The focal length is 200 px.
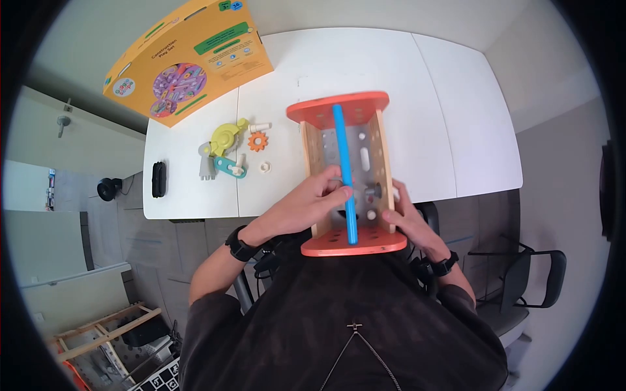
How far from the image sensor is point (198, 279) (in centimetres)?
30.6

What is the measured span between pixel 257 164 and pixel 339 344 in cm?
43.8

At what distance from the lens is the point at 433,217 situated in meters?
0.457

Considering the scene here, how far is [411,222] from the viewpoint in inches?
12.63

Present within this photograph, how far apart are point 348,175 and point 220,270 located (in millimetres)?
270

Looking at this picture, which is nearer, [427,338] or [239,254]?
[427,338]

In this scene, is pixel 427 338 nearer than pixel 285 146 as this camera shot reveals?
Yes

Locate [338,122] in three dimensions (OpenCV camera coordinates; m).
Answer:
(0.045, -0.107, 0.300)

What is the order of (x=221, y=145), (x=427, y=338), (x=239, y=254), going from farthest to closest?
(x=221, y=145)
(x=239, y=254)
(x=427, y=338)

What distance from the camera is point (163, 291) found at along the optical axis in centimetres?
127.3

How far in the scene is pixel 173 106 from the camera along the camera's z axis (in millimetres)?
456

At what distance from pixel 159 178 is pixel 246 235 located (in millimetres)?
470

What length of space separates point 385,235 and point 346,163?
0.485 feet

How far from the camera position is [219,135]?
1.568 ft

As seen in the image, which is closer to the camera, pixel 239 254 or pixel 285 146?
pixel 239 254

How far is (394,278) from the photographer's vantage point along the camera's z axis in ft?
1.231

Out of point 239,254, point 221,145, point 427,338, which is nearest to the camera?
point 427,338

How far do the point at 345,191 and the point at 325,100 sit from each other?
14.5cm

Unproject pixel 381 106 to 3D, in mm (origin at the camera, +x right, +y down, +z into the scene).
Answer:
(125, -149, 313)

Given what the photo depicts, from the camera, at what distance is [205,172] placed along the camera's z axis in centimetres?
48.5

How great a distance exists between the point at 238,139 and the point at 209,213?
222 mm

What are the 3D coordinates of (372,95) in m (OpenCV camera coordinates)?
(0.096, -0.146, 0.270)

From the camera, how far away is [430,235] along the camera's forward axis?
32.0 cm
